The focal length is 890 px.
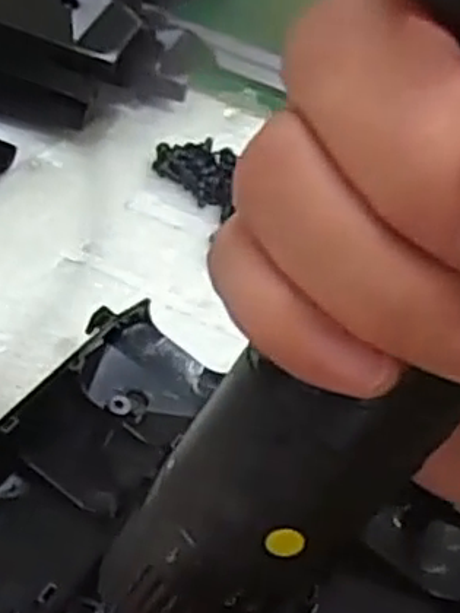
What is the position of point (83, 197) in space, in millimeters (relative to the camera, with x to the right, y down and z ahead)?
(-70, -51, 424)

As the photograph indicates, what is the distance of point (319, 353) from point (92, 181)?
12.99 inches

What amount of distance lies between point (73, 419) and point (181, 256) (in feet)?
0.392

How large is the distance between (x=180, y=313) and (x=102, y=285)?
35 mm

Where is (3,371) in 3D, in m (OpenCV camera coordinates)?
(-0.085, 0.024, 0.327)

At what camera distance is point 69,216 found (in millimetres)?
408

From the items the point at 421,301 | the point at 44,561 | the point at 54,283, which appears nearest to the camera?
the point at 421,301

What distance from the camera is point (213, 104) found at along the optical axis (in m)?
0.529

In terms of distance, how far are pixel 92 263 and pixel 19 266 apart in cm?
3.2

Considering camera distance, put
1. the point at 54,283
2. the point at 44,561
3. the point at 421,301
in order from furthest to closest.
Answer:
the point at 54,283 → the point at 44,561 → the point at 421,301

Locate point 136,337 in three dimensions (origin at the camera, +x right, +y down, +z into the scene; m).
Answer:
(-0.036, 0.012, 0.335)

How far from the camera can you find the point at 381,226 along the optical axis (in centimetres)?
11.5

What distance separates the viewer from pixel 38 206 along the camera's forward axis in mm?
410

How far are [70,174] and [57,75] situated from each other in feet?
0.152

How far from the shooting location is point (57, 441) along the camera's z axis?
291 millimetres

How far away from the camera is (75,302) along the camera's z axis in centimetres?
36.2

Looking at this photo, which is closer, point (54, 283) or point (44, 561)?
point (44, 561)

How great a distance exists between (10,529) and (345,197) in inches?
7.61

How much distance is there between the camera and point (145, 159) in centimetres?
46.0

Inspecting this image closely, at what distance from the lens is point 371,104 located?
11.4 cm

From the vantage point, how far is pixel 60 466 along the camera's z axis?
284 mm

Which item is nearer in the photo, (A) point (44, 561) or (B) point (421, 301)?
(B) point (421, 301)
